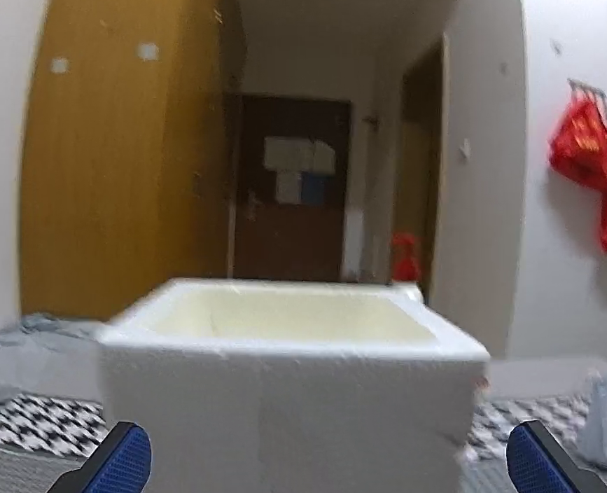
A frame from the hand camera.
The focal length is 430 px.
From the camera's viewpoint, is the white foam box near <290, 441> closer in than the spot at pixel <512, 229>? yes
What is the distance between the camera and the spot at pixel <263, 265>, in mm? 4035 mm
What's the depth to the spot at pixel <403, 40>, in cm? 295.6 cm
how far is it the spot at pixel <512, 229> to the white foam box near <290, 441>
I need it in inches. 60.6 in
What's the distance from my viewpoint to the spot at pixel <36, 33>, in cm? 130.6 cm
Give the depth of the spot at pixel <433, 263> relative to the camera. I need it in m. 2.282 m
